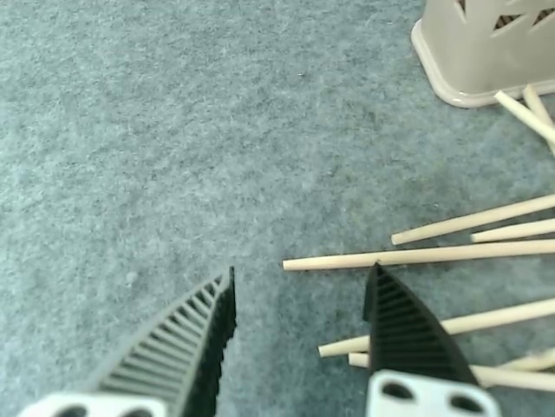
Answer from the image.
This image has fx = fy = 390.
Estimate the camera's range to pixel (464, 380). Roughly is fine.

8 centimetres

Taking depth into account, what's the distance between pixel (474, 228) and pixel (209, 268)? Roughly is fine.

11 centimetres

Identify the one closer to the camera: pixel (345, 31) or pixel (209, 268).

pixel (209, 268)

Q: distance between pixel (509, 203) and pixel (464, 380)? Roughly is fine.

11 centimetres

Is pixel (509, 203) in excess of 7.3 centimetres from the lens? Reply YES or NO.

YES

Is pixel (186, 252) out past 13 centimetres from the camera? Reply YES or NO.

YES

